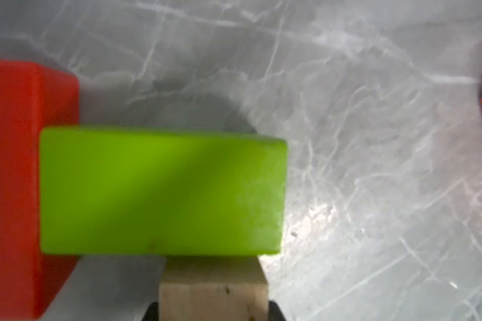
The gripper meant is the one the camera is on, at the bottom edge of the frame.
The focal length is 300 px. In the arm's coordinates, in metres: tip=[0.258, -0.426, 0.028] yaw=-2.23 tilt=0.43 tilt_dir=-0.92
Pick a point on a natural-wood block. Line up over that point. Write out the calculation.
Natural-wood block: at (213, 292)
Where the gripper would land: (223, 316)
Error right in the image: about -0.004 m
Error up in the image: about 0.018 m
Image right, in the arm's axes = (cos(yaw), sin(yaw)) = (cos(-2.23), sin(-2.23)) = (-0.612, -0.790)
Image up, in the arm's axes = (-sin(yaw), cos(yaw)) = (0.790, -0.612)
Move = error right * image right + error up * image up = -0.004 * (-0.612, -0.790) + 0.018 * (0.790, -0.612) = (0.017, -0.008) m
Target = tip + move = (0.258, -0.426) + (0.017, -0.008) = (0.275, -0.434) m
Length of the move = sqrt(0.017^2 + (-0.008)^2) = 0.019 m
Lined up already (within 0.02 m)? 0.019 < 0.02, so yes
